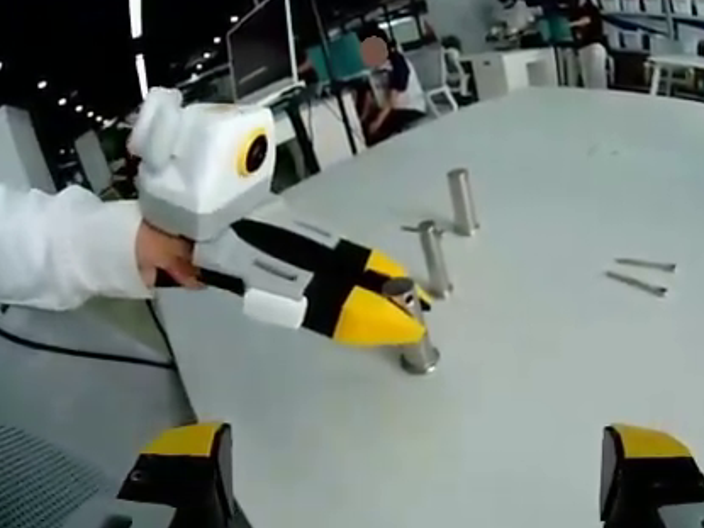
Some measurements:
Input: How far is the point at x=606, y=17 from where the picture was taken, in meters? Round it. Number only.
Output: 3.20
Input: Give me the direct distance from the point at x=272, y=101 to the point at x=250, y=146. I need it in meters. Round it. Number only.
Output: 0.59
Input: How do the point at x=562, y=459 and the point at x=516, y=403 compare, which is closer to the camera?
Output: point at x=562, y=459
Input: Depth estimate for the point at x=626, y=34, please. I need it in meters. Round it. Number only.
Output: 3.07
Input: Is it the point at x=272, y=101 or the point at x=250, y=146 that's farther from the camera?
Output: point at x=272, y=101
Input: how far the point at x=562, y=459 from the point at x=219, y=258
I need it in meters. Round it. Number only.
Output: 0.20
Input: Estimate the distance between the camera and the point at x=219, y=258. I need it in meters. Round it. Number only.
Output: 0.18
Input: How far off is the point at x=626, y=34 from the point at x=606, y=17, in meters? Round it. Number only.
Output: 0.39
